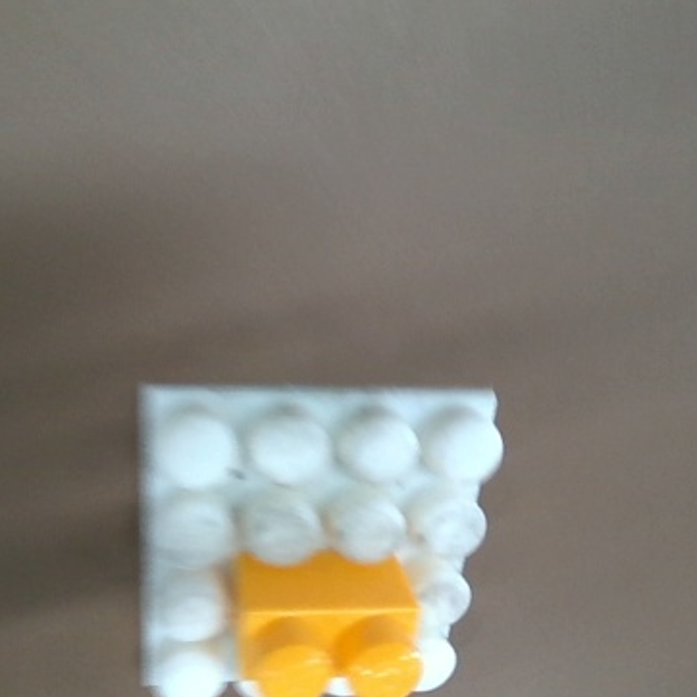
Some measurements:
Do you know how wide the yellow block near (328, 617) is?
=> Around 6 centimetres across.
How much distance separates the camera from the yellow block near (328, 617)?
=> It's about 25 centimetres away.
